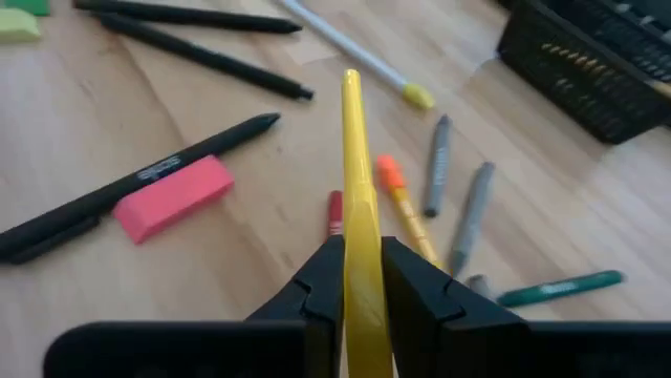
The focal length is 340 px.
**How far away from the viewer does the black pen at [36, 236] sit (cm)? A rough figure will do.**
approximately 13cm

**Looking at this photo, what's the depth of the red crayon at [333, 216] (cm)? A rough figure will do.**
approximately 17cm

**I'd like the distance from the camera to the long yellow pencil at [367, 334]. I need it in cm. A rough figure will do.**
approximately 8cm

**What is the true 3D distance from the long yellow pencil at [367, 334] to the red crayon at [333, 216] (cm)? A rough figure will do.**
approximately 9cm

